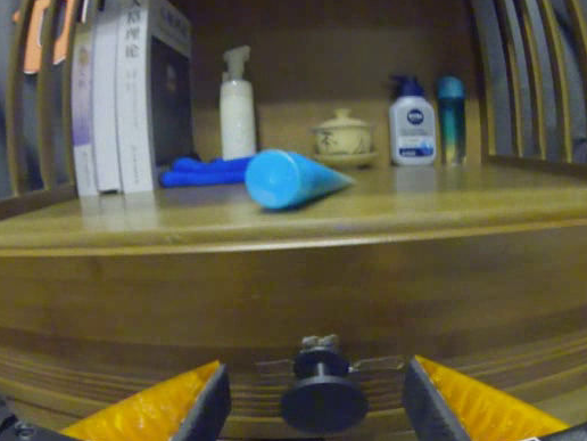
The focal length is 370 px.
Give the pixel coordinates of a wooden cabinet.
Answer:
(306, 286)

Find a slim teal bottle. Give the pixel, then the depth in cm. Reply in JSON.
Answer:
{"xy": [451, 115], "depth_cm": 53.6}

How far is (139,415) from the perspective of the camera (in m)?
0.093

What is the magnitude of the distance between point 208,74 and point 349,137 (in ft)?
0.888

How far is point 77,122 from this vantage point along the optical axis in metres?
0.384

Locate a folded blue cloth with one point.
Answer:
(204, 171)

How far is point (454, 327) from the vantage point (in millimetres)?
148

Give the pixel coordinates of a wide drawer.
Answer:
(488, 309)

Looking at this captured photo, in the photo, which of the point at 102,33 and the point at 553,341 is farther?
the point at 102,33

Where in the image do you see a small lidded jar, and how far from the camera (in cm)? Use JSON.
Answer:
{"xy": [342, 136], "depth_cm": 50.9}

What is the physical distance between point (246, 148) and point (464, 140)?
1.158ft

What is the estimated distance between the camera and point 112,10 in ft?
1.135

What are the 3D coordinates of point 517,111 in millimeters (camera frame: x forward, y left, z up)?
(401, -295, 169)

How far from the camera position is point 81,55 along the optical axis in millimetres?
359

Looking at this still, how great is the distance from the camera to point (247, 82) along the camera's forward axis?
1.850ft

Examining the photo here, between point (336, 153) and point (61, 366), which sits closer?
point (61, 366)

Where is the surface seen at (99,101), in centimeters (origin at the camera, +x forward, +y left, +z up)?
(38.3, 24.1, 16.6)

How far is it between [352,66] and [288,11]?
15.9 cm

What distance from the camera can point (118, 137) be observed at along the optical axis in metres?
0.391

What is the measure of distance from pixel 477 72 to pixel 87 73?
0.569 metres

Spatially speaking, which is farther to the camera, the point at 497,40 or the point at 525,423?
the point at 497,40

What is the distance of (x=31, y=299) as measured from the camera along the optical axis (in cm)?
15.1

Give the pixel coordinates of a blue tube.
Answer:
(292, 179)
